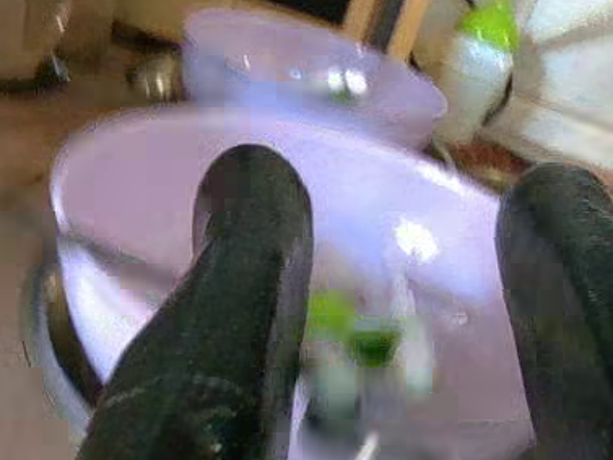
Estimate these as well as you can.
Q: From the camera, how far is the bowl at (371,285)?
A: 22.7 centimeters
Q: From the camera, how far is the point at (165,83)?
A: 32.9 centimeters
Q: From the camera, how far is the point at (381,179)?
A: 24.0 centimeters
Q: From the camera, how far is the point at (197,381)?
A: 6.0 centimeters
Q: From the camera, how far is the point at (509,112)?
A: 57.7 centimeters
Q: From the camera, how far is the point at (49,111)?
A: 33.9 centimeters
